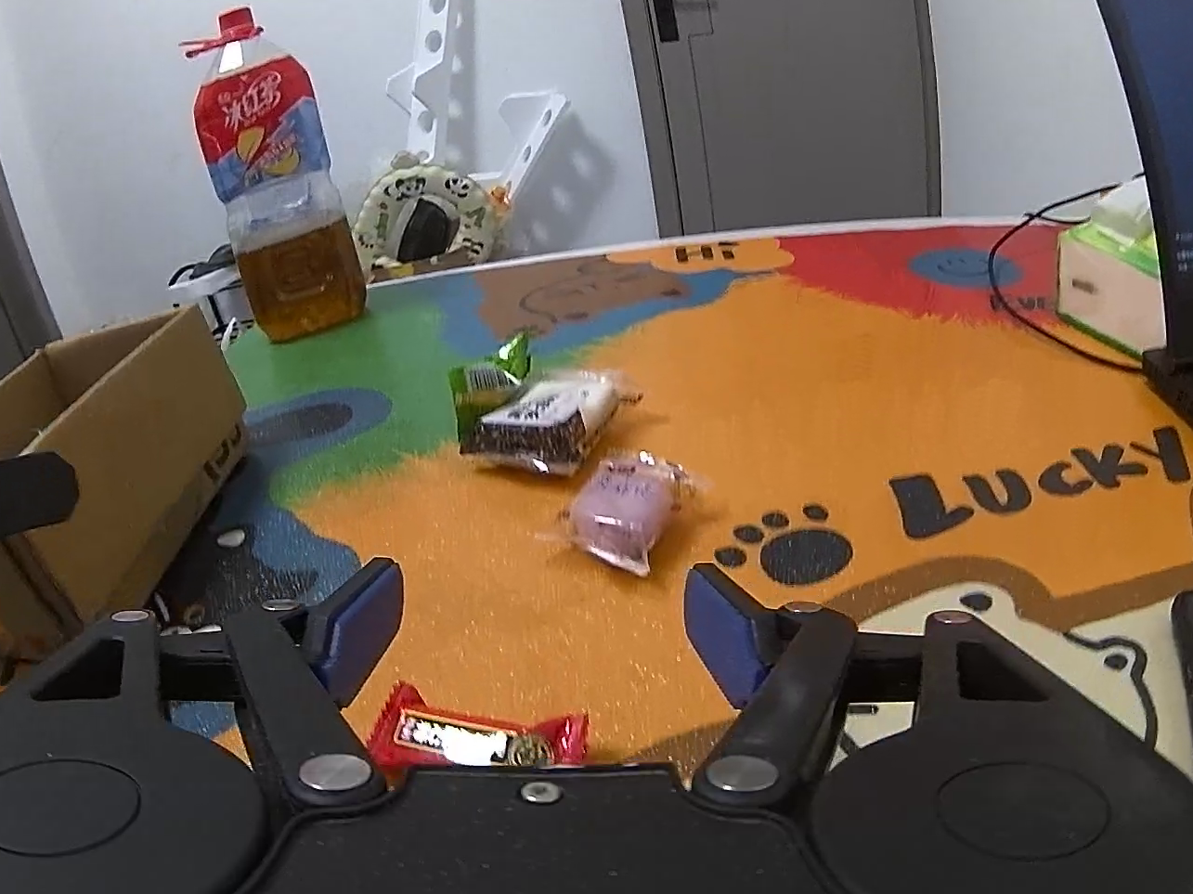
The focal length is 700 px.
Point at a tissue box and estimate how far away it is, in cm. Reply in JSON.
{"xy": [1107, 278], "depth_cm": 30.3}
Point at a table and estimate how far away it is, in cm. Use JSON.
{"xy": [847, 390], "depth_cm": 34.0}
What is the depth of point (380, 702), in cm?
22.5
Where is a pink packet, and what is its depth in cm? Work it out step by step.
Pixel: (624, 515)
Opposite edges: (584, 485), (667, 527)
Size in the image = sqrt((667 - 584)^2 + (527 - 485)^2) = 93 px
Actual size: about 3.7 cm
Distance from the camera = focal length * actual size / size in the image = 700 * 3.7 / 93 = 27.8 cm
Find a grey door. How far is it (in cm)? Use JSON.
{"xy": [772, 9], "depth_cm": 157.7}
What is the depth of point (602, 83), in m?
1.763
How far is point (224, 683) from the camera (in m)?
0.083
